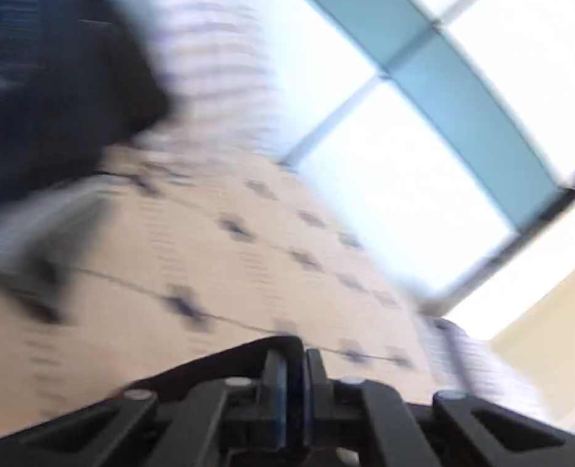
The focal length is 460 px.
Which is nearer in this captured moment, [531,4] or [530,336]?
[531,4]

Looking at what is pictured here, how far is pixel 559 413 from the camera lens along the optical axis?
191.5 cm

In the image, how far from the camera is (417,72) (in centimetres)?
165.4

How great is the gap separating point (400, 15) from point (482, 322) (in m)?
2.055

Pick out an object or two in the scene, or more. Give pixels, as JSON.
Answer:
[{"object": "large bright window", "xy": [452, 61]}]

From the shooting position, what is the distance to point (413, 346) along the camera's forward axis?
114.3 centimetres

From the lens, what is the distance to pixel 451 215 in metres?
1.820

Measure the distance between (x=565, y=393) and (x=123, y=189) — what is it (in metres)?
2.315

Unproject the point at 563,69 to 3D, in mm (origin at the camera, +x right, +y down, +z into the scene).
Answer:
(1122, -683, 1565)

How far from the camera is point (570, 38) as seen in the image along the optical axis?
59.82 inches

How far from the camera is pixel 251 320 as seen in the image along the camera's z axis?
24.44 inches

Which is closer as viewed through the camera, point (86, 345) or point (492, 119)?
point (86, 345)

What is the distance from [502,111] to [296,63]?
0.833 meters

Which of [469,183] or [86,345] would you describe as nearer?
[86,345]

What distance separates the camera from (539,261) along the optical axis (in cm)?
265.9

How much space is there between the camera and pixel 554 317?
7.874 feet

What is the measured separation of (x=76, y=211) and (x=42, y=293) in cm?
9.6

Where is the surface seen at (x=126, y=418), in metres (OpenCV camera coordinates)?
(-0.031, 0.035, 0.080)
